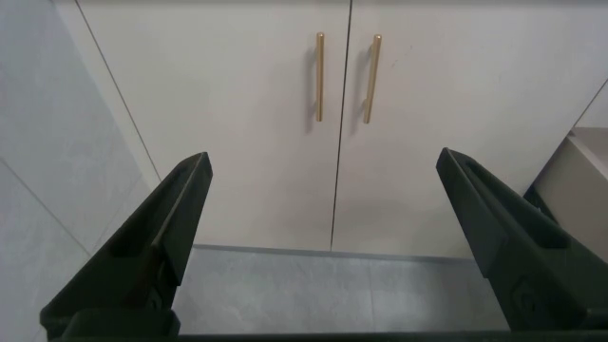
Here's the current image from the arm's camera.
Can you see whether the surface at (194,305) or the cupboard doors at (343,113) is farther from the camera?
The surface at (194,305)

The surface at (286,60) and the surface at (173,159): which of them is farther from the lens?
The surface at (173,159)

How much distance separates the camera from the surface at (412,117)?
Roughly 52.9 cm

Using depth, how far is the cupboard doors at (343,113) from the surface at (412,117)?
Roughly 12.0 cm

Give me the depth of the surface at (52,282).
Roughly 47.2 cm

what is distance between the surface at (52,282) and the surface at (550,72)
Roughly 82.4 cm

